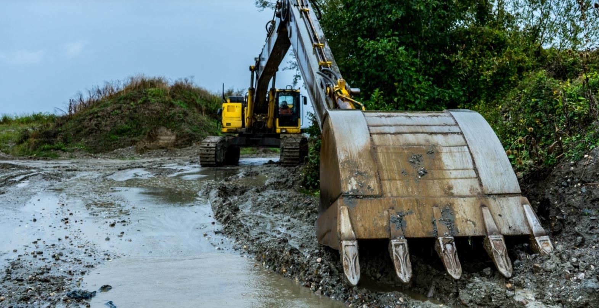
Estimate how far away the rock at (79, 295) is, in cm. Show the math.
Edge pixels: (66, 294), (95, 295)
Actual size: about 20.1 cm
Size in the image = sqrt((95 - 66)^2 + (295 - 294)^2) = 29 px
Focal length: about 540 px
Distance = focal length * actual size / size in the image = 540 * 20.1 / 29 = 374.3 cm
